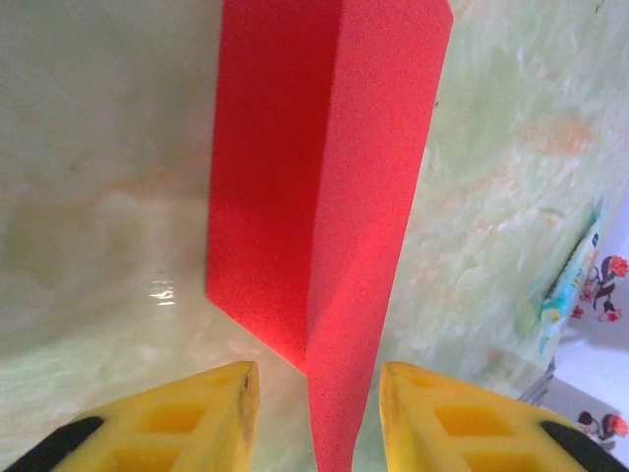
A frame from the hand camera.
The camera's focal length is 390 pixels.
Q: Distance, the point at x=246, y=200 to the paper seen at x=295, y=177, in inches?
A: approximately 0.7 inches
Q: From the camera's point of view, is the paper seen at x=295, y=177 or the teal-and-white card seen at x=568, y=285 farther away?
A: the teal-and-white card
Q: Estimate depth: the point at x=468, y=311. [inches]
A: approximately 10.9 inches
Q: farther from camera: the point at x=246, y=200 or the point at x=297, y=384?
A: the point at x=297, y=384
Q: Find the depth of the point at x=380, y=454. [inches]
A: approximately 10.2 inches
